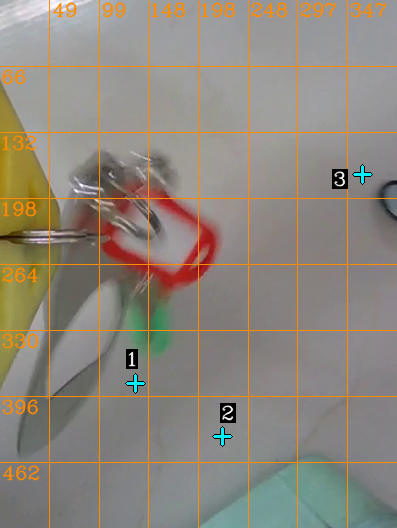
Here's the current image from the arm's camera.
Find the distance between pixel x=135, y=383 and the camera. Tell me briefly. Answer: Close to 0.314 meters.
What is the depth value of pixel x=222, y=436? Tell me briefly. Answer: Looks like 0.337 meters.
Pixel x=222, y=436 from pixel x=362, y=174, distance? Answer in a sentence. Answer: They're about 0.220 meters apart.
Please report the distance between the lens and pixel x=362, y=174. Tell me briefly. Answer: Estimated at 0.360 meters.
